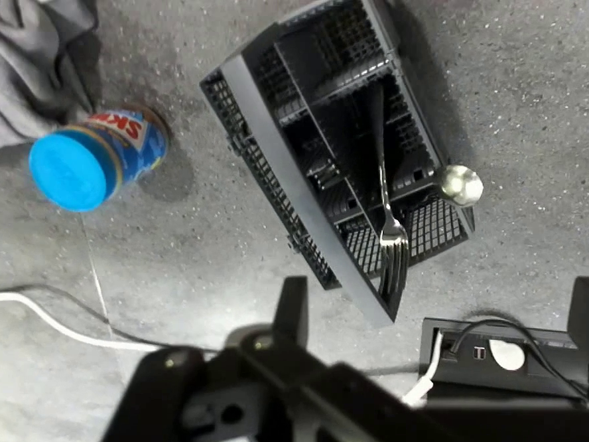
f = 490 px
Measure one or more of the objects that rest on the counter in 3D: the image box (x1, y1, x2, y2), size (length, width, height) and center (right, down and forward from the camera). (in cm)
blue lid peanut butter jar: [29, 105, 168, 212], [6.9, 6.7, 13.7], [-17.8, -7.1, 51.0] cm

